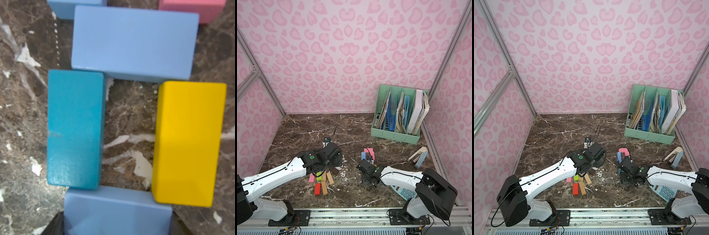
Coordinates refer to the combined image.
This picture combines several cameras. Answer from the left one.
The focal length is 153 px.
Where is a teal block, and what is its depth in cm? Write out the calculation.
Pixel: (75, 128)
Edge pixels: (47, 129), (103, 130)
Apparent size = √((103 - 47)² + (130 - 129)²) = 56 px
Real size ≈ 3.1 cm
Distance from the camera = focal length · real size / apparent size = 153 · 3.1 / 56 = 8.5 cm
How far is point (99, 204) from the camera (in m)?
0.086
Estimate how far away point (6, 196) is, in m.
0.108
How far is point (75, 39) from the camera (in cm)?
7.8
